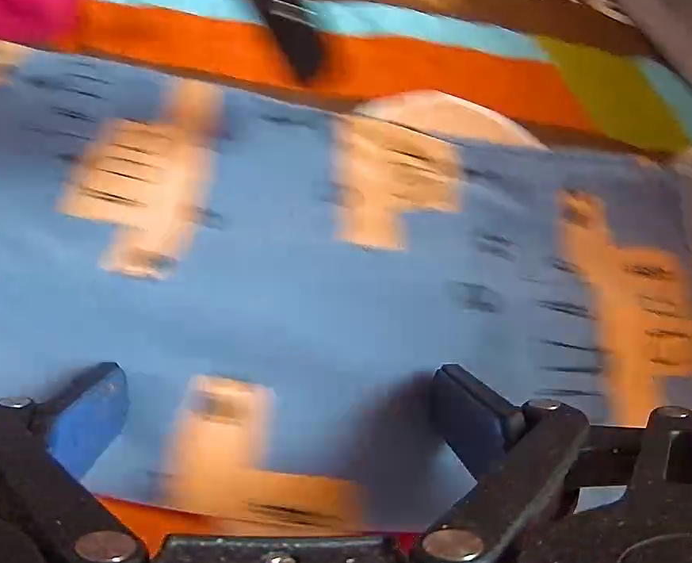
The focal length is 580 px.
**Compute the depth of the spot at pixel <145, 475> in camera coordinates. No need to be exact.**
about 137 millimeters

**Depth reading at the spot at pixel <353, 220>? No need to be exact.**
about 196 millimeters

**Which has the larger distance to the camera, the spot at pixel <532, 185> or the spot at pixel <405, 93>?**
the spot at pixel <405, 93>

